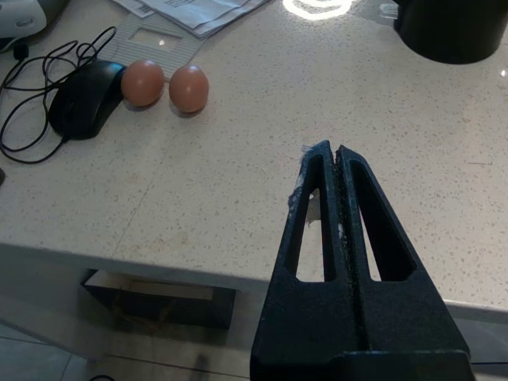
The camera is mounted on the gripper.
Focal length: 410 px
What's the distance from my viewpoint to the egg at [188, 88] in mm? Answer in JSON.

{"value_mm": 447}

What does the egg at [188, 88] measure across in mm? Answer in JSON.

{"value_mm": 43}

